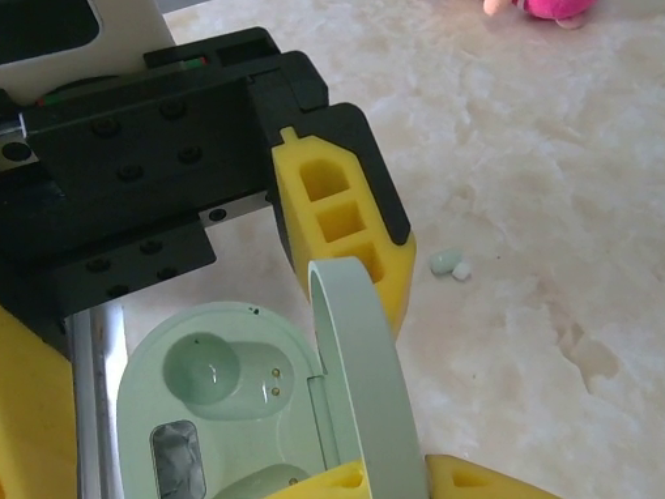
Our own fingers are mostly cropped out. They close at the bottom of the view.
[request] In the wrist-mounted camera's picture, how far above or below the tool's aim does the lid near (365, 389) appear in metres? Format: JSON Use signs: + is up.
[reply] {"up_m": 0.029}
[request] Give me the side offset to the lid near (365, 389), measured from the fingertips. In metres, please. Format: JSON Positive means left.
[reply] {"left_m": 0.004}
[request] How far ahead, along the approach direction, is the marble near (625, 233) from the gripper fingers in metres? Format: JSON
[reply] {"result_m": 0.268}
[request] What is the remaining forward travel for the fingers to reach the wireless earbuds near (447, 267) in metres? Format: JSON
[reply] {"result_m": 0.254}
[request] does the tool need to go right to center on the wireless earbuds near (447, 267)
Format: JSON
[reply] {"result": true}
